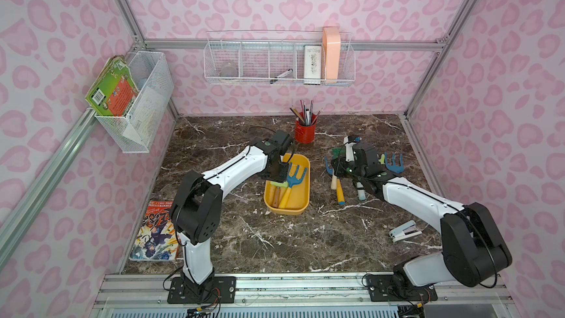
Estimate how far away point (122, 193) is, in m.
0.882
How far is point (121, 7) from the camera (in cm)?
83.7
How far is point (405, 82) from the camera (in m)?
1.136
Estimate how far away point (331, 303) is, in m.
0.729
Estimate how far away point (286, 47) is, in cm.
97.4
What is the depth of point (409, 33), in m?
0.956
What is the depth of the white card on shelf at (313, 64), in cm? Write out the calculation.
Opposite edges: (313, 45), (313, 83)
Physical span: about 15.1 cm
Apparent span = 83 - 45 = 38 px
Focal length: about 240 px
Distance = focal length * physical span / apparent span = 240 * 15.1 / 38 = 95.4 cm
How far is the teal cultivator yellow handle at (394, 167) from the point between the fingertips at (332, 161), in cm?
31.7
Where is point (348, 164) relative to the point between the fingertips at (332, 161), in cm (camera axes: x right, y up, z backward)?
2.6, 0.2, 11.1
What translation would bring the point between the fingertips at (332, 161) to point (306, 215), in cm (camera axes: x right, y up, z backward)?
-10.0, -20.1, 0.9
